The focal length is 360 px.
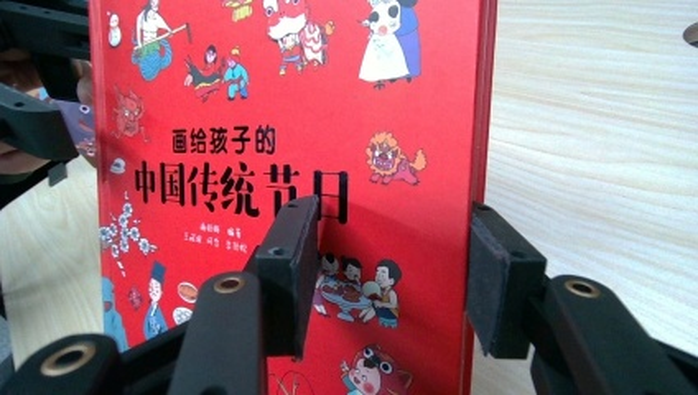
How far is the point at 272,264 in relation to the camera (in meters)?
0.067

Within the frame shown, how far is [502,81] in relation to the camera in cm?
30.5

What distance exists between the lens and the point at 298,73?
9.7 cm

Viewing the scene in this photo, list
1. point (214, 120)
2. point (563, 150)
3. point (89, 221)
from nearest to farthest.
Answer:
point (214, 120), point (563, 150), point (89, 221)

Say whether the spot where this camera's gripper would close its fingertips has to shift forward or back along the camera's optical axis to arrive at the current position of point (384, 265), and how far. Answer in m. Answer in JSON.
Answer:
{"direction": "back", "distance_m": 0.022}

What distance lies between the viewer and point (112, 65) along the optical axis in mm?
157

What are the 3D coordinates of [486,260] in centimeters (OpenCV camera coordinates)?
(2.8, 1.3, 7.4)

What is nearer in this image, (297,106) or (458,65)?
(458,65)

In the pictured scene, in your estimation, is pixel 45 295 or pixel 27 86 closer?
pixel 27 86

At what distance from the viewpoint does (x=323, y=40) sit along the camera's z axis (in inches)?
3.65

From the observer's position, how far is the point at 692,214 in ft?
0.616

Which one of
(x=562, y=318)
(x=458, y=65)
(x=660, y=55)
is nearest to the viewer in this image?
(x=562, y=318)

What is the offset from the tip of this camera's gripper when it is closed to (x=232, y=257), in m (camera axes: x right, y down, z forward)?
(-0.047, 0.013, 0.006)

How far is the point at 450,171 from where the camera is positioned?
8.1cm

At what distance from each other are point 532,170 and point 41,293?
1.332 ft

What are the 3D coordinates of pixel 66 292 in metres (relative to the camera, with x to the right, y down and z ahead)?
(-0.236, 0.080, 0.298)

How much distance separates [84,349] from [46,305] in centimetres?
33.1

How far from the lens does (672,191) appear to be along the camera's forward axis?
7.84 inches

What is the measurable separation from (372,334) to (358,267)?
18 mm

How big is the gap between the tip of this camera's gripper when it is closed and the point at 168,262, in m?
0.091

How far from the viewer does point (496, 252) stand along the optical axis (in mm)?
70

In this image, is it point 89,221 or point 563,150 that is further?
point 89,221

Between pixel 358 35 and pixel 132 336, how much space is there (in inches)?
6.55

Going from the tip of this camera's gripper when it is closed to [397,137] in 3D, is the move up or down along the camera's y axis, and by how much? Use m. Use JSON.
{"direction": "up", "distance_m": 0.021}

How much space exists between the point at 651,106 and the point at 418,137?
25.2 centimetres

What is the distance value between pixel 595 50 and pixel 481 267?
12.36 inches

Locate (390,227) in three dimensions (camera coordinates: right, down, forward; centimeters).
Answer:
(1.0, 0.8, 8.9)
